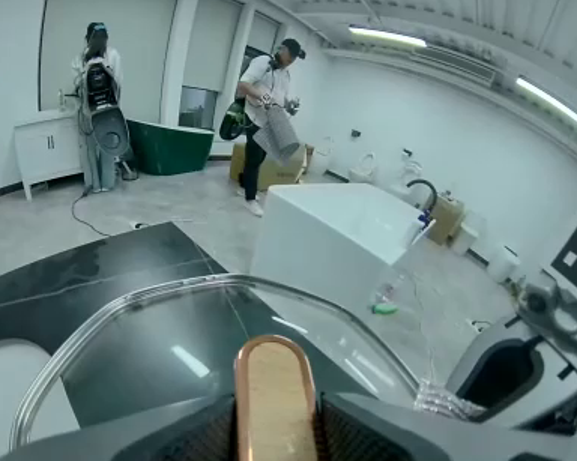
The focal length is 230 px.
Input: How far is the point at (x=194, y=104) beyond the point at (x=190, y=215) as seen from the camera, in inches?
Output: 52.9 in
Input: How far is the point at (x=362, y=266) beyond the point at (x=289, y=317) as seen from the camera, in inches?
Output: 27.8 in
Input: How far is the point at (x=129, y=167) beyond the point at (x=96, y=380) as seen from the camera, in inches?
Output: 90.4 in
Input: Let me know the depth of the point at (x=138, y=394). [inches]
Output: 4.2 in
